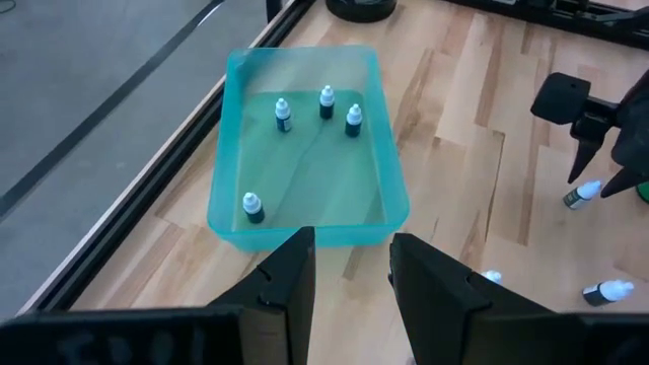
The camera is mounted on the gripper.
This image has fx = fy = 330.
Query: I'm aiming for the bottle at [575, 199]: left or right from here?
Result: Right.
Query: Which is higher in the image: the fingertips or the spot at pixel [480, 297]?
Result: The fingertips.
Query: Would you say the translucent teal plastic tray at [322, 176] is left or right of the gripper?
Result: Left.
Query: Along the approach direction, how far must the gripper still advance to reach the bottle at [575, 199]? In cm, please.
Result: 24.9 cm.
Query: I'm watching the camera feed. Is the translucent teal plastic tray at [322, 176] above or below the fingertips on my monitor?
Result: Above.
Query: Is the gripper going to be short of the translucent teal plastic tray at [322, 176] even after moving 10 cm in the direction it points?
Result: Yes.
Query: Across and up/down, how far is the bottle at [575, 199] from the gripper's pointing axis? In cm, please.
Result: 27.3 cm right and 8.6 cm down.
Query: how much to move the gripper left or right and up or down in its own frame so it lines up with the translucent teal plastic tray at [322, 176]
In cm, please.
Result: 1.7 cm left and 7.1 cm down.
